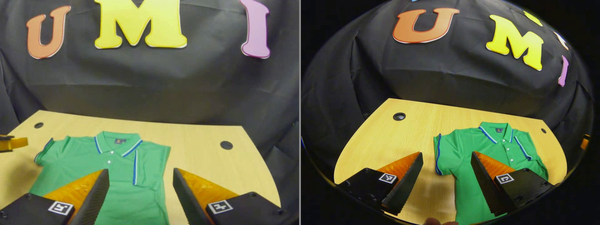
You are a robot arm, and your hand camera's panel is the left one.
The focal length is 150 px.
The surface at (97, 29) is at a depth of 0.441 metres.
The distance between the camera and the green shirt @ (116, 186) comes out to 0.328 metres.
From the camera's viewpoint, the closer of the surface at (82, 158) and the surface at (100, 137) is the surface at (82, 158).
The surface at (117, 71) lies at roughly 0.519 metres from the camera.
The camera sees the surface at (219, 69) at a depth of 0.466 metres.
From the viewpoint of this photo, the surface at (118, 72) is 0.520 metres away.
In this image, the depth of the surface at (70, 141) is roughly 0.467 metres.
